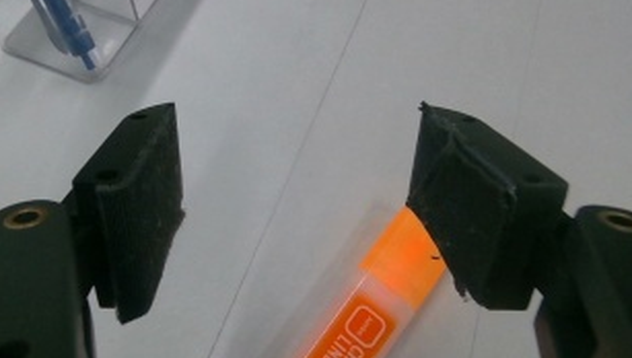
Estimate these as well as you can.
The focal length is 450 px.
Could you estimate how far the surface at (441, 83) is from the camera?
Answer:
9.2 in.
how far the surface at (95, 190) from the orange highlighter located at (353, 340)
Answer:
4.4 in.
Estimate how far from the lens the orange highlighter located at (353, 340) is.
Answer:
6.2 in.
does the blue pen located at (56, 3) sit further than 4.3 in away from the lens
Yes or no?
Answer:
Yes.
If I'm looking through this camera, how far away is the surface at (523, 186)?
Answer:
3.2 in.
